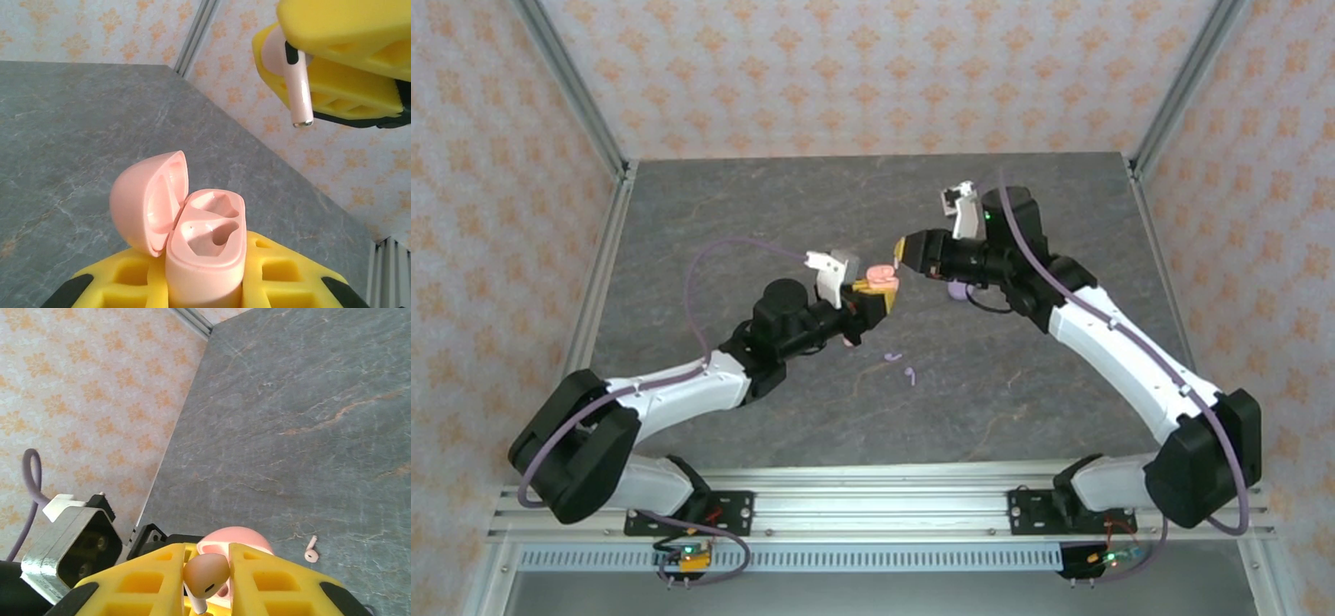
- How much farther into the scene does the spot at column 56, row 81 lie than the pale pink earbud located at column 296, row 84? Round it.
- 16in.
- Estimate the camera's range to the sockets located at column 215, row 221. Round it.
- 3in.
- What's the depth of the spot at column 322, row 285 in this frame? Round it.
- 2in.
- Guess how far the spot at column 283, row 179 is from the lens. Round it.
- 22in.
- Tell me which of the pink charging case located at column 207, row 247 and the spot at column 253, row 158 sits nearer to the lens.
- The pink charging case located at column 207, row 247.
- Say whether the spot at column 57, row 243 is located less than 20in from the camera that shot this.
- Yes.
